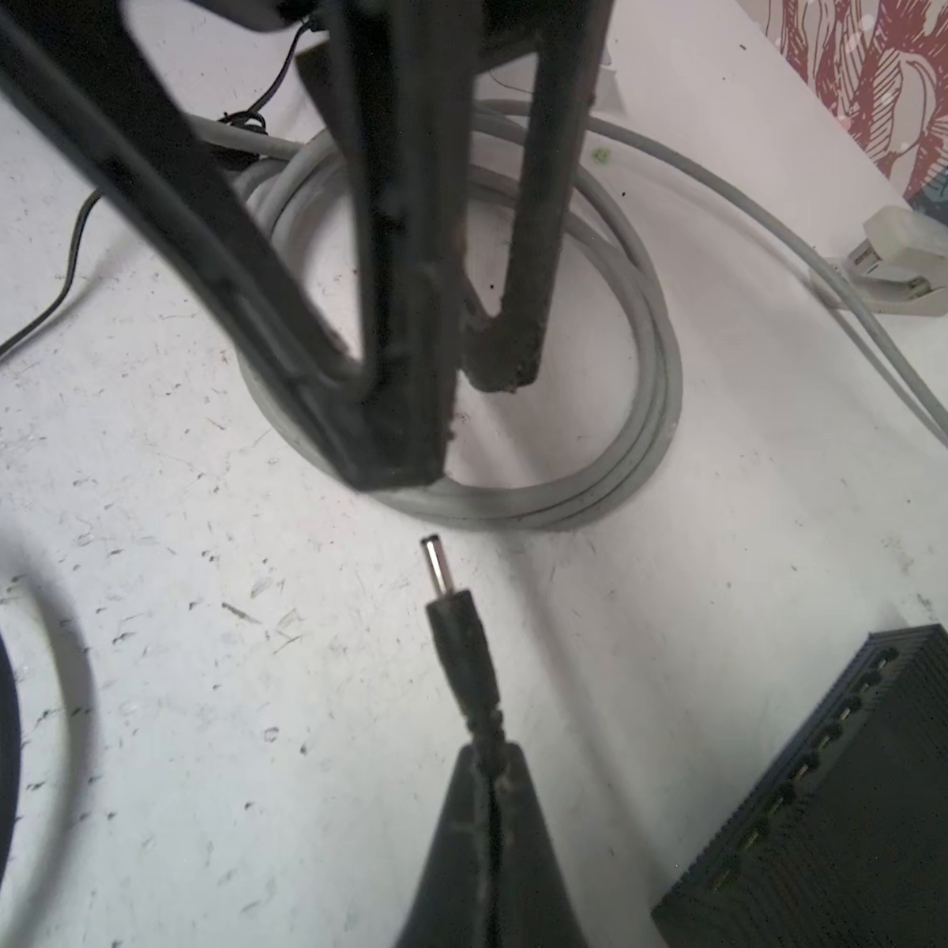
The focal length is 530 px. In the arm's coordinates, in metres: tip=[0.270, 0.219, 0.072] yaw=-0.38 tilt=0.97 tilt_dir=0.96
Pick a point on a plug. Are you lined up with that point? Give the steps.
Plug: pixel (457, 633)
Spot straight below the gripper: (411, 763)
Gap right in the image ≈ -0.012 m, ignoring height (the point only appears right of the landing spot because of the viewpoint)
Gap up in the image ≈ 0.018 m
Image right, in the arm's axes = (cos(yaw), sin(yaw)) = (cos(-0.38), sin(-0.38)) = (0.929, -0.371)
Image up, in the arm's axes = (-sin(yaw), cos(yaw)) = (0.371, 0.929)
Move = gap right × image right + gap up × image up = -0.012 × (0.929, -0.371) + 0.018 × (0.371, 0.929) = (-0.004, 0.021) m
Goal = tip + move = (0.270, 0.219) + (-0.004, 0.021) = (0.266, 0.240) m
Length of the move = √((-0.004)² + 0.021²) = 0.021 m
Lined up (within 0.02 m)? 0.021 ≥ 0.02, so no
